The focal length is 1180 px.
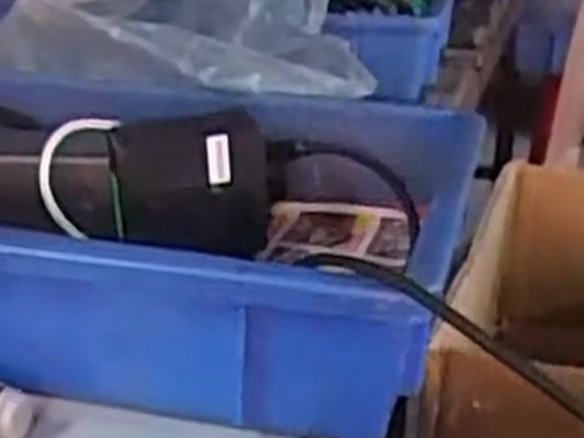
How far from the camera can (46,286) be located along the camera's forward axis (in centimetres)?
46.1

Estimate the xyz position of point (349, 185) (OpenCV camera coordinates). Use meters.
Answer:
(0.033, -0.019, 0.680)

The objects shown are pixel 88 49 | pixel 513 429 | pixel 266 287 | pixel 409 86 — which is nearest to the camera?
pixel 266 287

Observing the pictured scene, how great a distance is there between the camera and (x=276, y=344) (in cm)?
44.4

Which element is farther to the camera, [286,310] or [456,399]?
[456,399]

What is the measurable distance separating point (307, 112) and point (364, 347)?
312 millimetres

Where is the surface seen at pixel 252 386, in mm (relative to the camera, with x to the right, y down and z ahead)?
(-16, 65, 459)

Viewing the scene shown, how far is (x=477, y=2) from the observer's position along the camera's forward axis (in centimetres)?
152.8

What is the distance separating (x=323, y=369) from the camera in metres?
0.45

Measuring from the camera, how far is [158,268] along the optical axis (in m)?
0.44

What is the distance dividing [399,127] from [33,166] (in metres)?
0.21

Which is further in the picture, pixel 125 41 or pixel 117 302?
pixel 125 41

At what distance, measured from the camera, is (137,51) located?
2.336 feet

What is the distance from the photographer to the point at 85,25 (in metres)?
0.70

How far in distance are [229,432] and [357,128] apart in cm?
28.3

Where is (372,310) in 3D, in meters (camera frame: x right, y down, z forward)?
(0.028, 0.032, 0.422)

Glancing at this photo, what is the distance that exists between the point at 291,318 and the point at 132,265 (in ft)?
0.21

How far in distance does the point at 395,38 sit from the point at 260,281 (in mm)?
615

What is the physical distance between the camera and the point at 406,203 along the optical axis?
696 mm

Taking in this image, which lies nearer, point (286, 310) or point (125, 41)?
point (286, 310)

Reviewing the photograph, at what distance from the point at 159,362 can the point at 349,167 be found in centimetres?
22.6

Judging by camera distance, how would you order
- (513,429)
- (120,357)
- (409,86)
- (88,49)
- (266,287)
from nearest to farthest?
(266,287) → (120,357) → (513,429) → (88,49) → (409,86)

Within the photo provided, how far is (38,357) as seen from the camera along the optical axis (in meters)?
0.49
